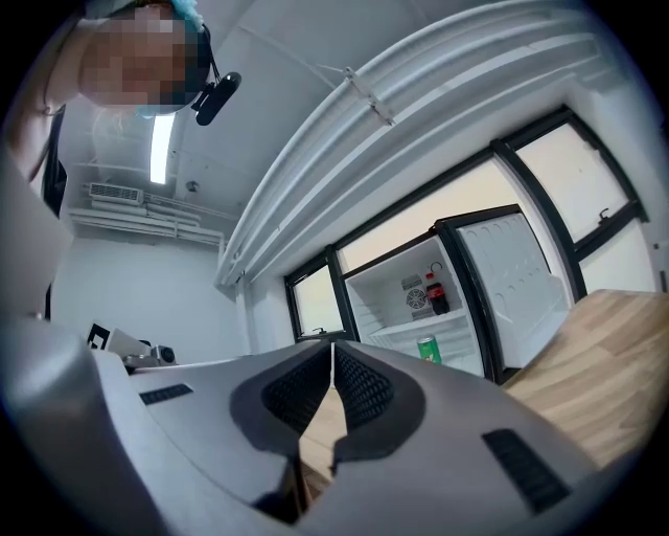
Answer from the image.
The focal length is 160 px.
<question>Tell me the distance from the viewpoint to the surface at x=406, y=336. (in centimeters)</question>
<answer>62.2</answer>
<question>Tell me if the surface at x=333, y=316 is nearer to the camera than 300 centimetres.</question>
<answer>yes</answer>
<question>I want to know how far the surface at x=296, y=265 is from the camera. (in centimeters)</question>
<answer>186.0</answer>
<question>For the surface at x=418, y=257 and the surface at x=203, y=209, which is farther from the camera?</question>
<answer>surface at x=203, y=209</answer>
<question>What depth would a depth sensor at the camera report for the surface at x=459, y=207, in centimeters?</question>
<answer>89.3</answer>
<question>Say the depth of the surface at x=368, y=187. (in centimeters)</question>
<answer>102.9</answer>
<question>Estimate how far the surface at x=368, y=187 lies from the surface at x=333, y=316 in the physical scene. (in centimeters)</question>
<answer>122.4</answer>
